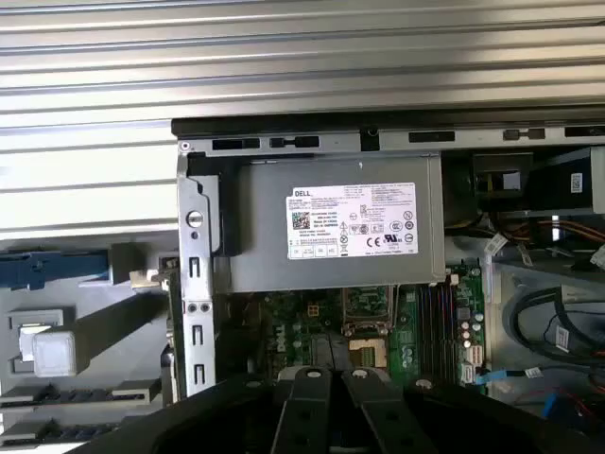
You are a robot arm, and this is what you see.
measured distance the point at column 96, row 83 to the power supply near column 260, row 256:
290 mm.
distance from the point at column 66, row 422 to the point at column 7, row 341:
100 mm.
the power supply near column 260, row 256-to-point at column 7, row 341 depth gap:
145 mm.
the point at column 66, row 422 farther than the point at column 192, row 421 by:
283 mm.
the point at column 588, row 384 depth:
381 mm.
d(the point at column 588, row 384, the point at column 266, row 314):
339 mm.
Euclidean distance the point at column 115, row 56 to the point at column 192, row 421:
397 mm.
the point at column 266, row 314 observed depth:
366 mm.
